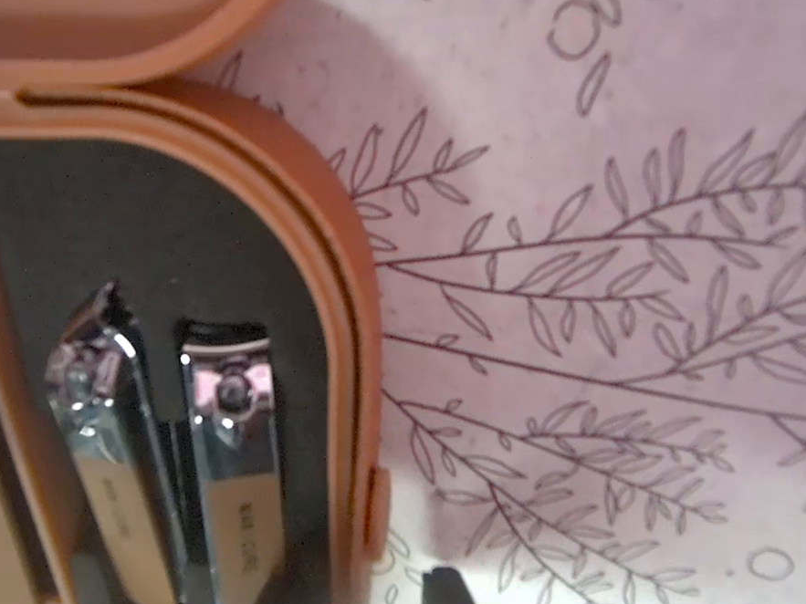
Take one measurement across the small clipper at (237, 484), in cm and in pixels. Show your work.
True size: about 1.2 cm
Edge pixels: (199, 488), (280, 480)
Size in the image = sqrt((280 - 199)^2 + (488 - 480)^2) = 81 px
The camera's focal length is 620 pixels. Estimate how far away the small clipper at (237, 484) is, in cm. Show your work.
Distance = focal length * true size / size in the image = 620 * 1.2 / 81 = 9.2 cm
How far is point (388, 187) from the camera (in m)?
0.083
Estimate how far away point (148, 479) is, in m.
0.092
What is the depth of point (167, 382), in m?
0.089
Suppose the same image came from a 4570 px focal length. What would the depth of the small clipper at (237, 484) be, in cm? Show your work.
Distance = focal length * true size / size in the image = 4570 * 1.2 / 81 = 67.7 cm
